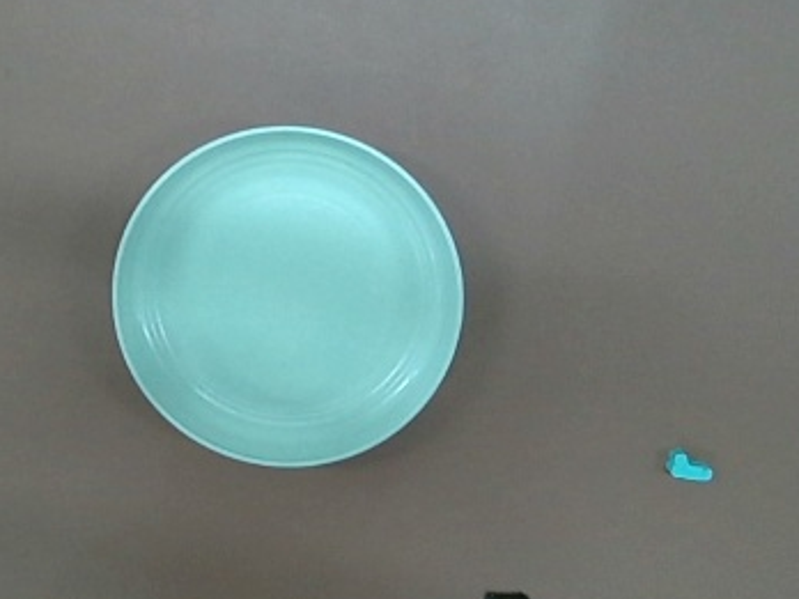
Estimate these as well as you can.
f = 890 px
The green plate located at (288,288): how wide?
A: 40.6 cm
B: 19.7 cm
C: 28.3 cm
B

Tell me how far into the scene the green plate located at (288,288) sits, measured from the camera.
A: 85.9 cm
B: 52.1 cm
B

